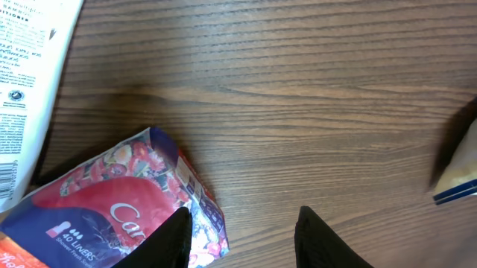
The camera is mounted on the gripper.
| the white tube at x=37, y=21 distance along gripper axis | 0.091 meters |
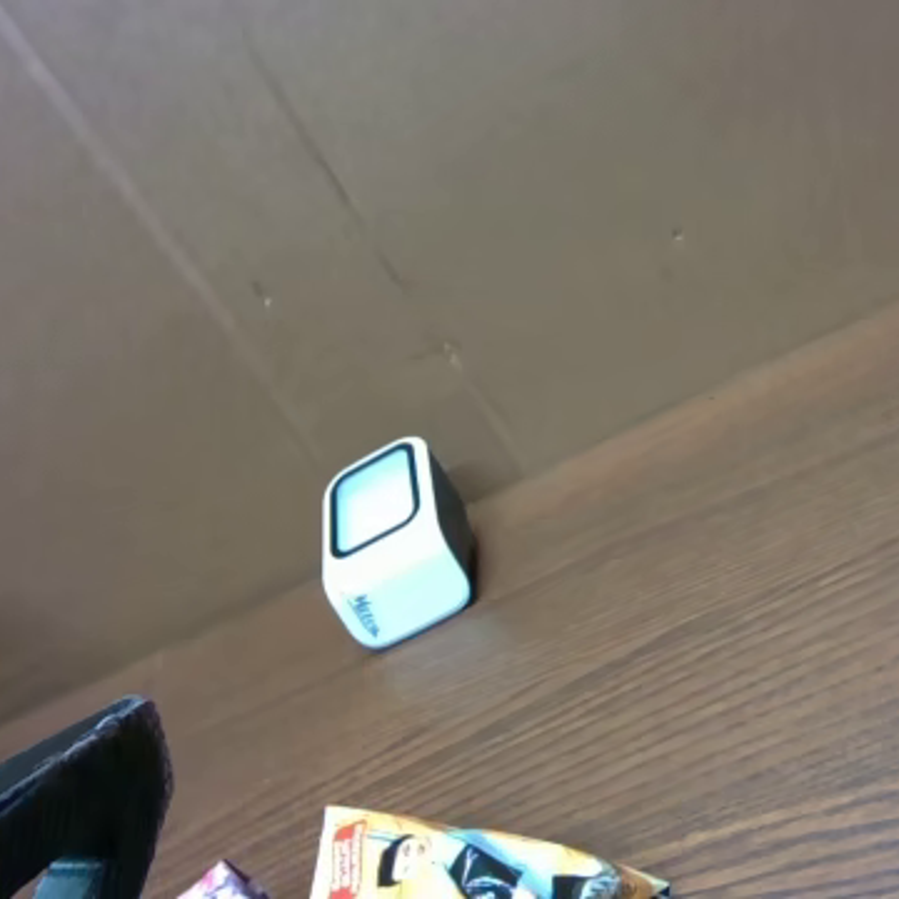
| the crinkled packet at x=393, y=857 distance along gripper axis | 0.125 meters |
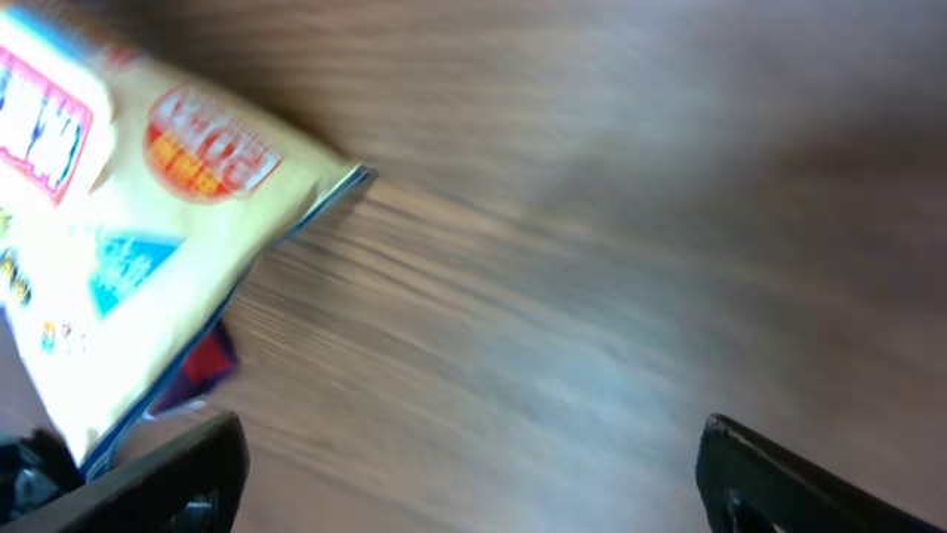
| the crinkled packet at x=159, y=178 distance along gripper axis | 0.093 meters |
